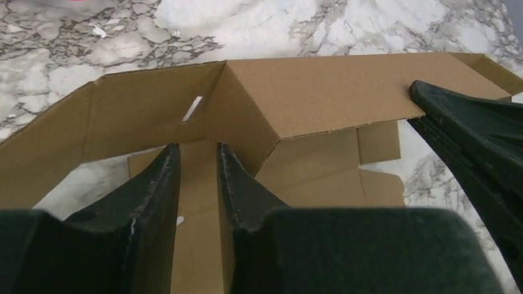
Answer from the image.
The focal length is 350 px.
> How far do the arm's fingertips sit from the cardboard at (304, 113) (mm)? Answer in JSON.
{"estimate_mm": 47}
